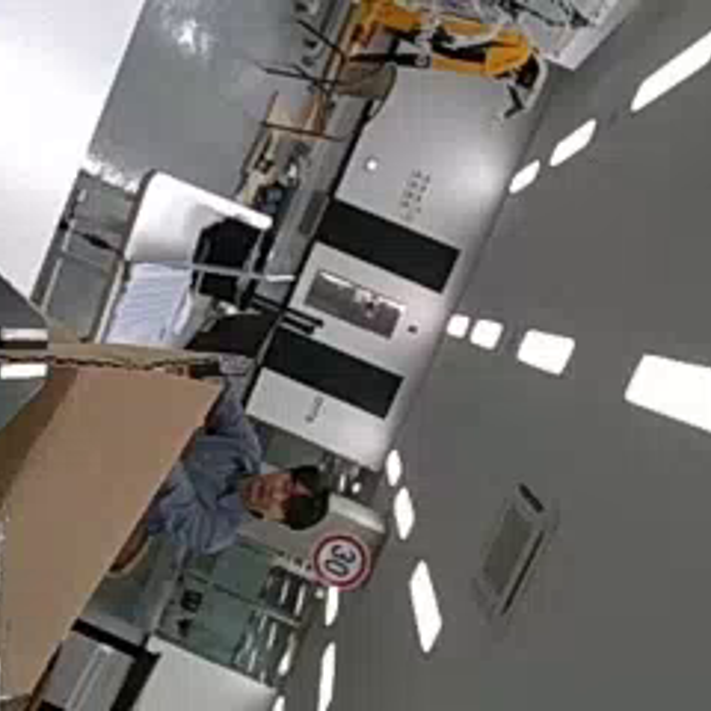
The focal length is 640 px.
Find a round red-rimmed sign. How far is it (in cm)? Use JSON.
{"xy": [339, 555], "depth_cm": 490.4}
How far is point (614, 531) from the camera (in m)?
3.17
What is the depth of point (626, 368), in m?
3.80
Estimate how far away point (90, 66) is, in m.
0.51
